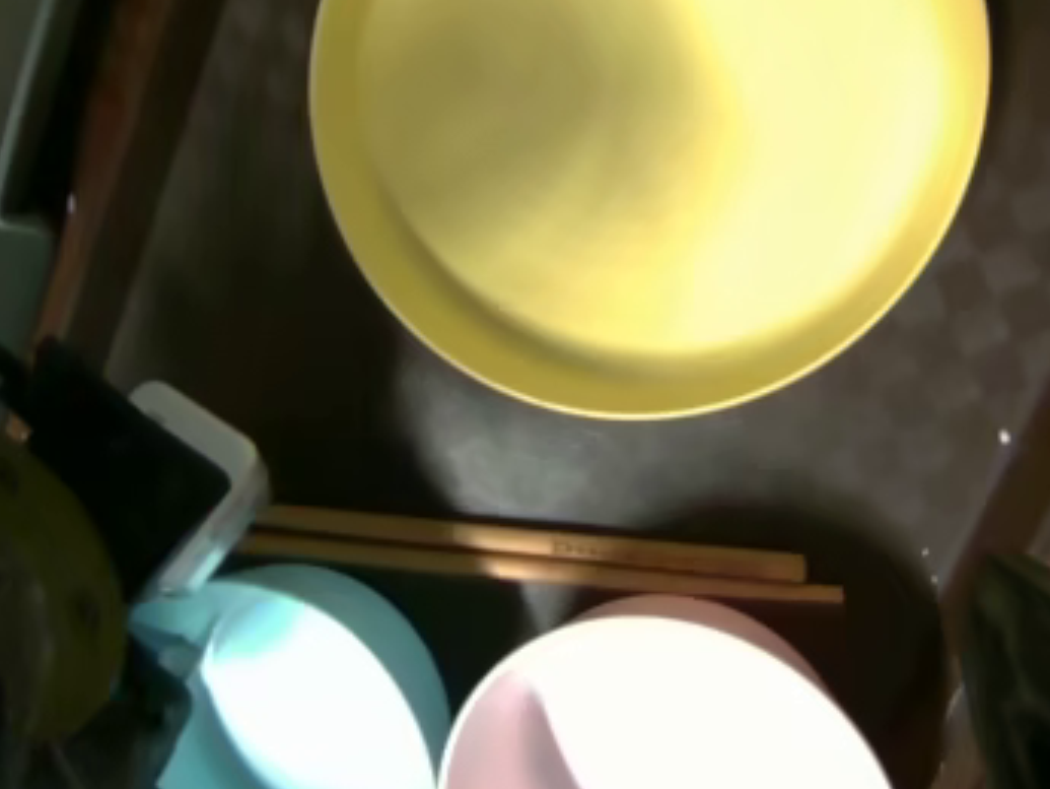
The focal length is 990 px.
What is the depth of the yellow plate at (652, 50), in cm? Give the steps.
Real size ~ 18.6 cm
Opposite edges: (311, 76), (987, 76)
Size in the image = 987 - 311 = 676 px
Depth = focal length * real size / size in the image = 990 * 18.6 / 676 = 27.2 cm
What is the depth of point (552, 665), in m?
0.283
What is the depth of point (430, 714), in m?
0.303
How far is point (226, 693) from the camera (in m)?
0.338
